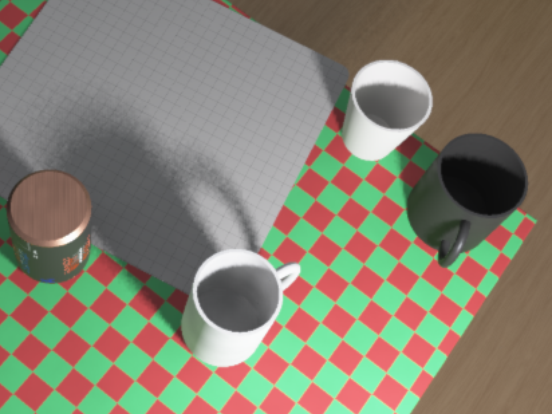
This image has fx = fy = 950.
(1) Compare the depth of the spot at (540, 197) and the mug at (233, 306); which is closer to the camera?
Solution: the mug at (233, 306)
(2) Can you tell me whether the can at (50, 225) or the cup at (385, 105) is closer to the camera?
Solution: the can
(3) I want to know how far the spot at (85, 160) is from the camera.
Solution: approximately 96.8 cm
(4) Camera distance of the spot at (288, 271)?
Solution: approximately 86.1 cm
(5) From the camera, how far is the spot at (460, 138)?
Solution: approximately 94.4 cm
(6) If I'm looking through this camera, how far away is the spot at (83, 245)?
Solution: approximately 86.3 cm
(7) The spot at (52, 227) — depth?
Solution: approximately 81.9 cm
